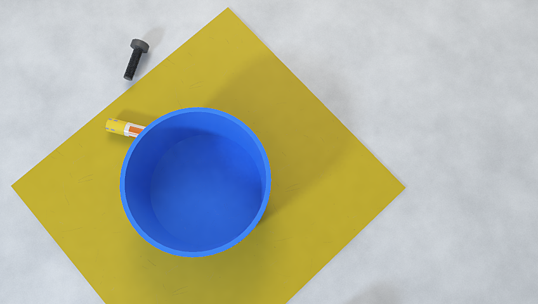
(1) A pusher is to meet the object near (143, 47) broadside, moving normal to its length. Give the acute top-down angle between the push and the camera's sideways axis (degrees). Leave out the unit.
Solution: 17
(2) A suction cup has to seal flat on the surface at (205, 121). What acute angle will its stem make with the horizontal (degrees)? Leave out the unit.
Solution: 5
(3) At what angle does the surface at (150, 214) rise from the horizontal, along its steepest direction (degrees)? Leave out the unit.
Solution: 83
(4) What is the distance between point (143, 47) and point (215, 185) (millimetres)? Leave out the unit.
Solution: 166
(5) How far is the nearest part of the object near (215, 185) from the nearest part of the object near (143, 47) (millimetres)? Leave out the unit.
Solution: 79
